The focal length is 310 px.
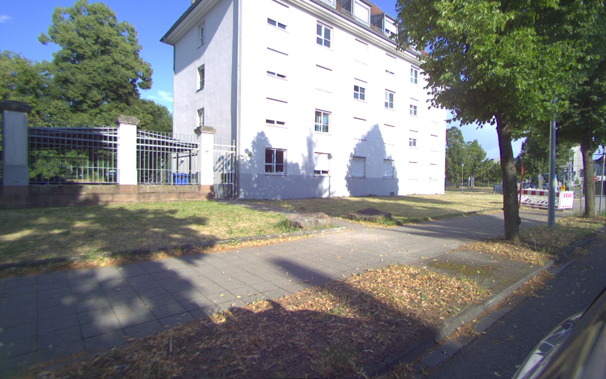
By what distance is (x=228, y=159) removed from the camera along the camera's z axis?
17556 millimetres

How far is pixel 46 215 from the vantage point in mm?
9192

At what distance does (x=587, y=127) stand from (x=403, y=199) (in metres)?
9.07

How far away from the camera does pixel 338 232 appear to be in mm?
7916

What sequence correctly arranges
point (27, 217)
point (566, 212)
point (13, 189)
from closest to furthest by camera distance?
point (27, 217) → point (13, 189) → point (566, 212)

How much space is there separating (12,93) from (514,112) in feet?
104

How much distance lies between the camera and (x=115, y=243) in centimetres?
597

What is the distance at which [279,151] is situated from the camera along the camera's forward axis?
18601 millimetres

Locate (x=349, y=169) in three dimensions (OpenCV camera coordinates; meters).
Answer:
(3.58, -1.10, 22.12)

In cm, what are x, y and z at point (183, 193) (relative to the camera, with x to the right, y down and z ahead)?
(-535, 35, 1453)

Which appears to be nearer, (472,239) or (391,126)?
(472,239)

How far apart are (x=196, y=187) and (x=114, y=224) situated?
685 cm

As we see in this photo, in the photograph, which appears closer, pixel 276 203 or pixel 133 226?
pixel 133 226

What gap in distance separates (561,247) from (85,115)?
3021cm

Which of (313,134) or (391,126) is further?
(391,126)

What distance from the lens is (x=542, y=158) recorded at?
4456 centimetres

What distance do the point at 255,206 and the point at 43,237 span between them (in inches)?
302

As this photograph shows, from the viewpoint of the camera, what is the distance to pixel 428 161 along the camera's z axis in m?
29.1

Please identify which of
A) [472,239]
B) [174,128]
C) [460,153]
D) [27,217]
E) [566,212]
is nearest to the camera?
[472,239]

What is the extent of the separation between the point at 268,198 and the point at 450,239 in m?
11.4

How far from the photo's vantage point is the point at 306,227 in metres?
8.03

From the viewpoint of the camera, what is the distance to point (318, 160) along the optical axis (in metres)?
20.3

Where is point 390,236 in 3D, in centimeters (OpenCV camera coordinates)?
(224, 118, 770)
